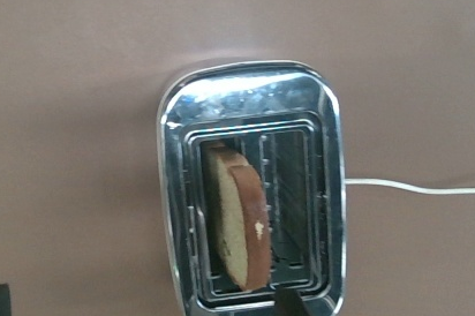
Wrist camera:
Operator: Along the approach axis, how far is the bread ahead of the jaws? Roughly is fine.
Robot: 169 millimetres
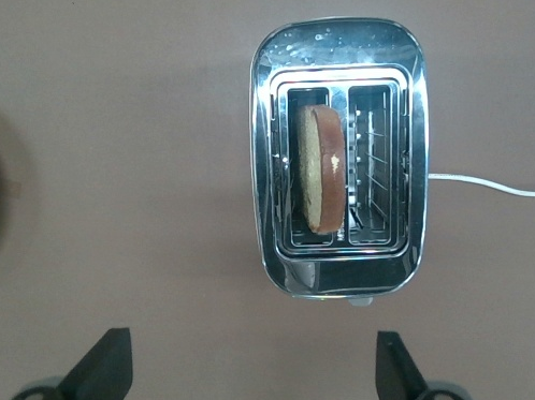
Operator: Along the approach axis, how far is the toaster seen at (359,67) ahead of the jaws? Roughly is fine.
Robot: 199 millimetres
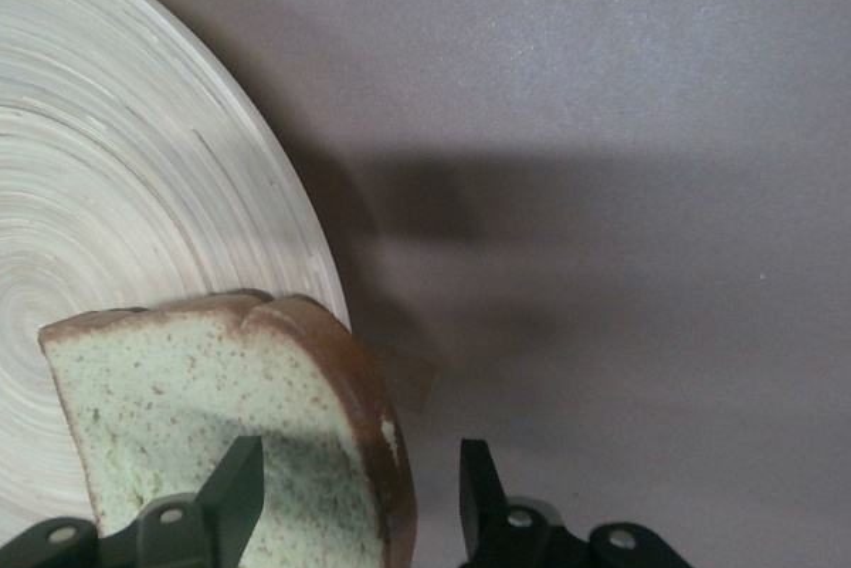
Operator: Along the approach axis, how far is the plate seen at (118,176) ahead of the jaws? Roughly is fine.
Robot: 42 millimetres
